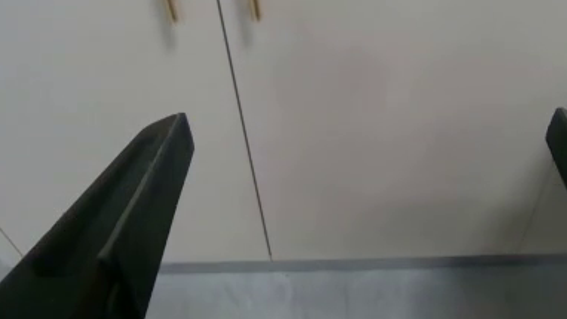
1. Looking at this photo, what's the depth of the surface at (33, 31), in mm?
523
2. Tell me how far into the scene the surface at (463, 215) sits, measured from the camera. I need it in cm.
70.3
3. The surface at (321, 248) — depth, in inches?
30.7
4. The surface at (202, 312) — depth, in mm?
879
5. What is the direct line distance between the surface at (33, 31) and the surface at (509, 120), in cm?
55.0
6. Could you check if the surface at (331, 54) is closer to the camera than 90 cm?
Yep.
